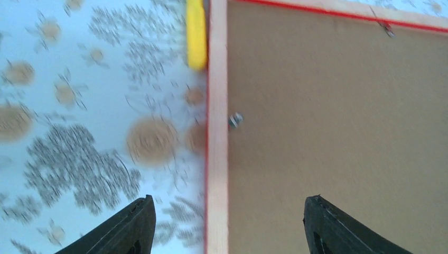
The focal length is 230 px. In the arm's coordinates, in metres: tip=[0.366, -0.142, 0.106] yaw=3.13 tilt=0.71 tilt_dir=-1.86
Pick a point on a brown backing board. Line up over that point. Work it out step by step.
Brown backing board: pixel (338, 88)
Spot straight below the gripper: (205, 197)
Error right in the picture: about 0.140 m
Error up in the picture: about 0.105 m
Picture right, in the arm's axes = (cos(yaw), sin(yaw)) = (cos(3.13), sin(3.13)) = (-1.000, 0.012)
Picture up, in the arm's axes = (-sin(yaw), cos(yaw)) = (-0.012, -1.000)
Move = error right * picture right + error up * picture up = 0.140 * (-1.000, 0.012) + 0.105 * (-0.012, -1.000) = (-0.141, -0.103) m
Goal = tip + move = (0.366, -0.142) + (-0.141, -0.103) = (0.225, -0.245) m
Length of the move = sqrt((-0.141)^2 + (-0.103)^2) = 0.175 m
Lined up before the move (within 0.02 m)? 0.175 >= 0.02, so no
